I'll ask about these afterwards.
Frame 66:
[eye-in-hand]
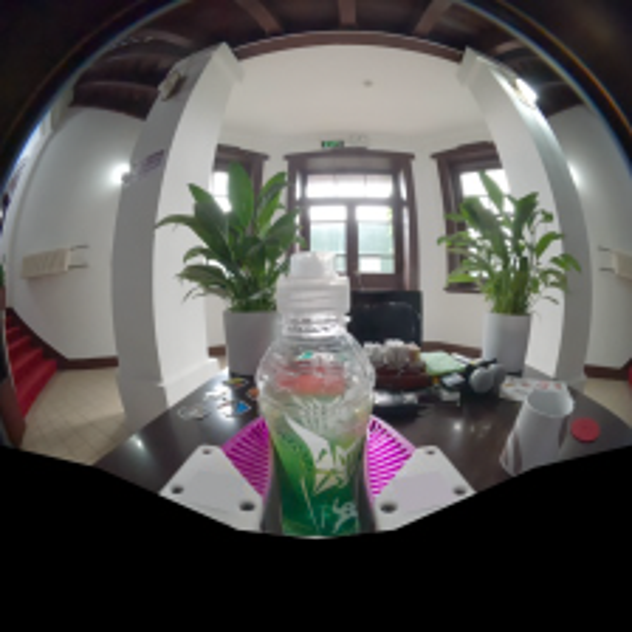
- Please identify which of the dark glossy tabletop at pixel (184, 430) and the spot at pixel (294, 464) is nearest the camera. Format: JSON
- {"answer": "spot at pixel (294, 464)"}
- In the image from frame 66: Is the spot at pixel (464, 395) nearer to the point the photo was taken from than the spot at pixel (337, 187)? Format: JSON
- {"answer": true}
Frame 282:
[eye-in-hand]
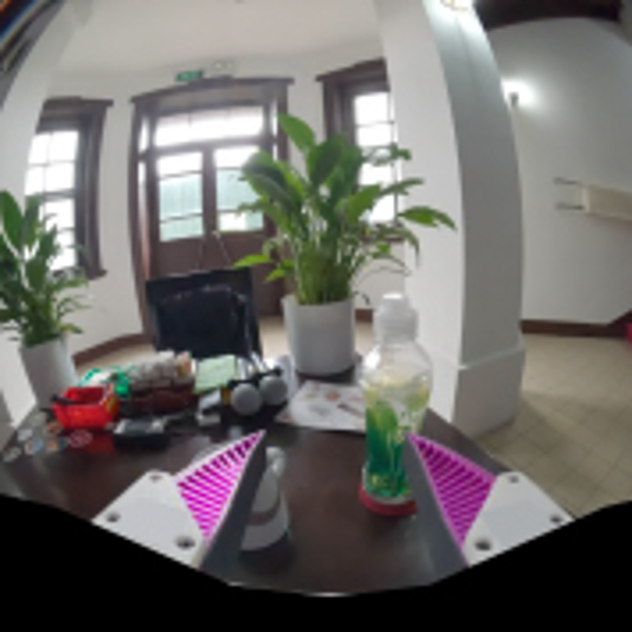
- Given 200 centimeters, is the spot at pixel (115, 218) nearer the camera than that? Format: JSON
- {"answer": false}
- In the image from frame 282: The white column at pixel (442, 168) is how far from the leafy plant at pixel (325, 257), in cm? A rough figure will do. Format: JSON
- {"answer_cm": 83}
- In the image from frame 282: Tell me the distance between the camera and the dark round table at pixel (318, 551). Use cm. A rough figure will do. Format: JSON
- {"answer_cm": 25}
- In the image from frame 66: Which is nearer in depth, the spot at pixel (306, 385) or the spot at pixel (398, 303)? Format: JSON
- {"answer": "spot at pixel (306, 385)"}
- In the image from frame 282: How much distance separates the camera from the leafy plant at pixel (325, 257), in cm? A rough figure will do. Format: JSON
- {"answer_cm": 62}
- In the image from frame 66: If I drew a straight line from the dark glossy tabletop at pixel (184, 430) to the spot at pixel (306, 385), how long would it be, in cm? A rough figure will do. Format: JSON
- {"answer_cm": 32}
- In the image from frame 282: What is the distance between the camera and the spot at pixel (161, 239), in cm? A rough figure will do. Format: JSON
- {"answer_cm": 343}
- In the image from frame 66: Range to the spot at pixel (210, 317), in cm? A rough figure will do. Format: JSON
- {"answer_cm": 344}
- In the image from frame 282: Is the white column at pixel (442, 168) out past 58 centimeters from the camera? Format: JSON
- {"answer": true}
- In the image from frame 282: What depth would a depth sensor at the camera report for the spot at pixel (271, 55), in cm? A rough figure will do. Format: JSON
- {"answer_cm": 273}
